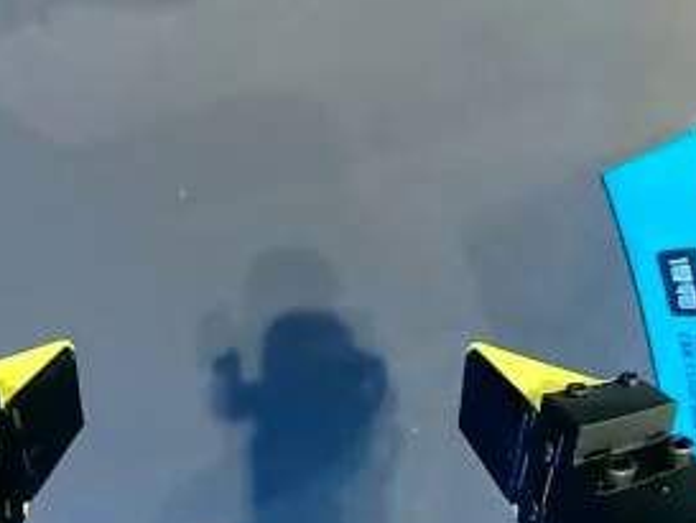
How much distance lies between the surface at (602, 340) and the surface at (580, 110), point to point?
20.1 centimetres
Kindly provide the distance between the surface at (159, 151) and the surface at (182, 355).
16.2 centimetres
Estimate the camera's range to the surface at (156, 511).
39.0 centimetres
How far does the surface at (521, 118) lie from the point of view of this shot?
42.9 centimetres
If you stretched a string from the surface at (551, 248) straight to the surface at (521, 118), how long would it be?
11.2 centimetres
